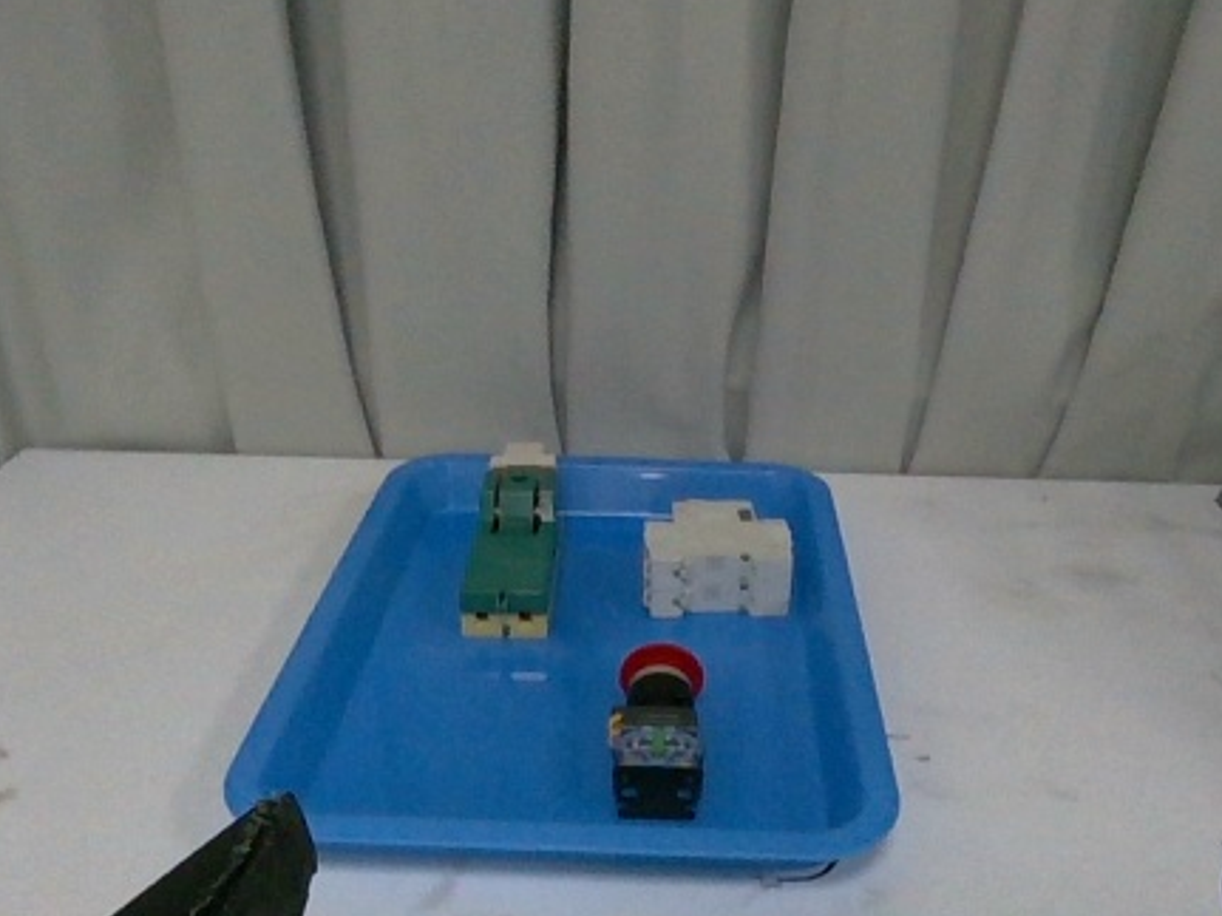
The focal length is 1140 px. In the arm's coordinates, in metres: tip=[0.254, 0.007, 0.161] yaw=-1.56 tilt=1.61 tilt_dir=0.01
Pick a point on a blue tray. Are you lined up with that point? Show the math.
Blue tray: at (421, 724)
Spot straight below the gripper: below the picture
Error right in the picture ≈ -0.105 m
Error up in the picture ≈ 0.347 m
Picture right, in the arm's axes = (cos(yaw), sin(yaw)) = (cos(-1.56), sin(-1.56)) = (0.011, -1.000)
Picture up, in the arm's axes = (-sin(yaw), cos(yaw)) = (1.000, 0.011)
Move = error right × picture right + error up × picture up = -0.105 × (0.011, -1.000) + 0.347 × (1.000, 0.011) = (0.346, 0.109) m
Target = tip + move = (0.254, 0.007) + (0.346, 0.109) = (0.600, 0.116) m
Distance to move = √(0.346² + 0.109²) = 0.363 m
Lined up (within 0.02 m)? 0.363 ≥ 0.02, so no
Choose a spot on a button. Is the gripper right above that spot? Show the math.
Button: at (659, 718)
Spot straight below the gripper: below the picture
Error right in the picture ≈ 0.002 m
Error up in the picture ≈ 0.307 m
Picture right, in the arm's axes = (cos(yaw), sin(yaw)) = (cos(-1.56), sin(-1.56)) = (0.011, -1.000)
Picture up, in the arm's axes = (-sin(yaw), cos(yaw)) = (1.000, 0.011)
Move = error right × picture right + error up × picture up = 0.002 × (0.011, -1.000) + 0.307 × (1.000, 0.011) = (0.307, 0.001) m
Target = tip + move = (0.254, 0.007) + (0.307, 0.001) = (0.561, 0.008) m
Distance to move = √(0.307² + 0.001²) = 0.307 m
Lined up (within 0.02 m)? 0.307 ≥ 0.02, so no
